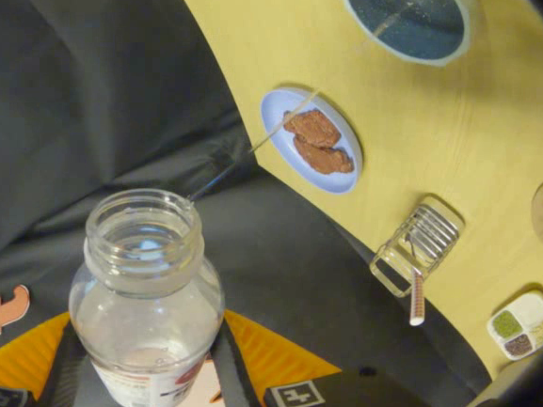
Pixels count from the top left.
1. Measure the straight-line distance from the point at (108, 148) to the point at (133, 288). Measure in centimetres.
93 centimetres.
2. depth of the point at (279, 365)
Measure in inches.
4 inches.
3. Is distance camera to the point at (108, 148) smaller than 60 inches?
Yes.
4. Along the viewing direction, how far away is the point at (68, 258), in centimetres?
84 centimetres.
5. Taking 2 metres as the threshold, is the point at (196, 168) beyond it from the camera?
No.
